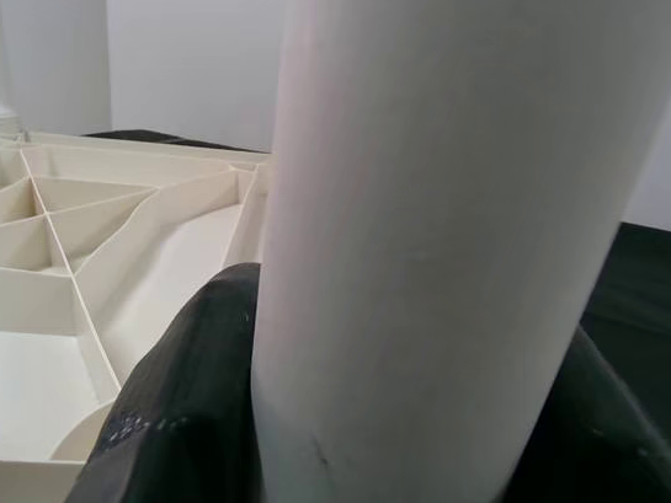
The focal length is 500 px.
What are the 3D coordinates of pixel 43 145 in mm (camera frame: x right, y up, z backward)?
(-275, 100, -454)

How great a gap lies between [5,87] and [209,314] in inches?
18.89

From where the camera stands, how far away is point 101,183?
37.2 centimetres

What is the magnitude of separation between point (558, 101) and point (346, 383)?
3.6 cm

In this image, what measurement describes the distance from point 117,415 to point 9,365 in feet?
0.648

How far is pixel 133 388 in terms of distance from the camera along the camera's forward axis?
0.058 metres

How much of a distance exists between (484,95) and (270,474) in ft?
0.160

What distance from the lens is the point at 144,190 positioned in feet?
1.254

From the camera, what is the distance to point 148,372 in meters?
0.059

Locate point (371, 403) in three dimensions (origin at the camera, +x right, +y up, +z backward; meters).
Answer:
(0.004, -0.016, -0.053)

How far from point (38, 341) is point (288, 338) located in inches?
8.88

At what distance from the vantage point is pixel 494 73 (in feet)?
0.158

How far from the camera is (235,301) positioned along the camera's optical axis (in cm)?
6.8

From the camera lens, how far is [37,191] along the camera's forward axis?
358 mm

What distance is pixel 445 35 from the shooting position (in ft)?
0.155

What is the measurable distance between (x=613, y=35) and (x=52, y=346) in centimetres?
25.0

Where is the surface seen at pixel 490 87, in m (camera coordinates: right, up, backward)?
(0.015, 0.016, -0.049)

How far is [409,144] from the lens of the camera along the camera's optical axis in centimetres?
5.2
